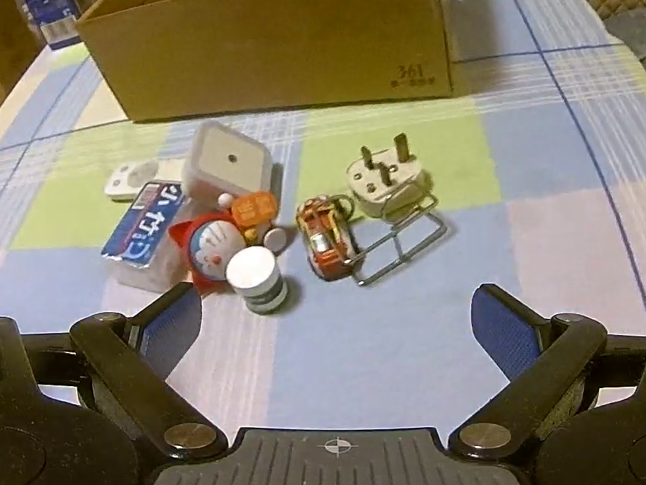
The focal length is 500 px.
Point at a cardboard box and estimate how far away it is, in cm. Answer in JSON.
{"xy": [302, 3], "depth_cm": 36.9}
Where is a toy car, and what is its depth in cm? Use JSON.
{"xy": [321, 216], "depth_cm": 32.8}
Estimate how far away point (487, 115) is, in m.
0.39
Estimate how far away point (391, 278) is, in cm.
30.5
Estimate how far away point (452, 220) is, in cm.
32.5
